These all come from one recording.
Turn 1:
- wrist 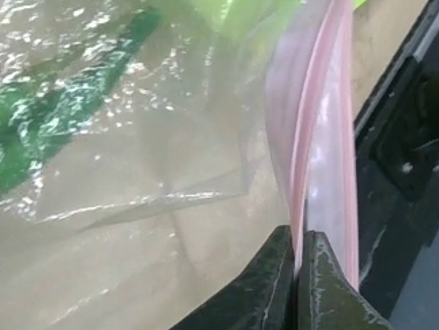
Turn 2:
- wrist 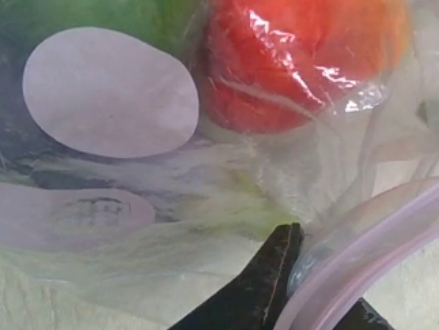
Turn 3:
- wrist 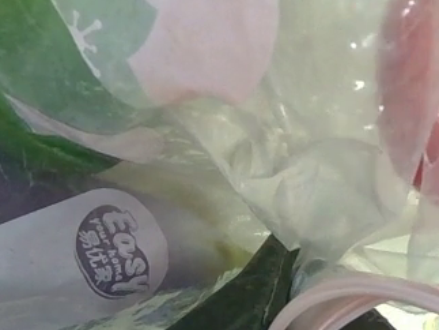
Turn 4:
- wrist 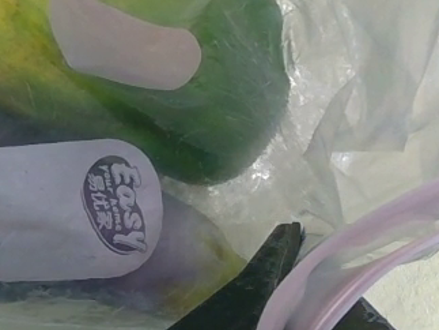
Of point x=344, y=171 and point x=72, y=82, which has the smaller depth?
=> point x=72, y=82
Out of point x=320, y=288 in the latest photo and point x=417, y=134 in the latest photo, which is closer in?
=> point x=320, y=288 in the latest photo
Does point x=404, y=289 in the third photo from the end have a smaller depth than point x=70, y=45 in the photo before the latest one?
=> no
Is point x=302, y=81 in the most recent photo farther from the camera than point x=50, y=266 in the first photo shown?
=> no
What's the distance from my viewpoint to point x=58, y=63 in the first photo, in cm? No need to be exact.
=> 33 cm
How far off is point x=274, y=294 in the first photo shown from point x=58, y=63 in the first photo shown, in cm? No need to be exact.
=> 26 cm
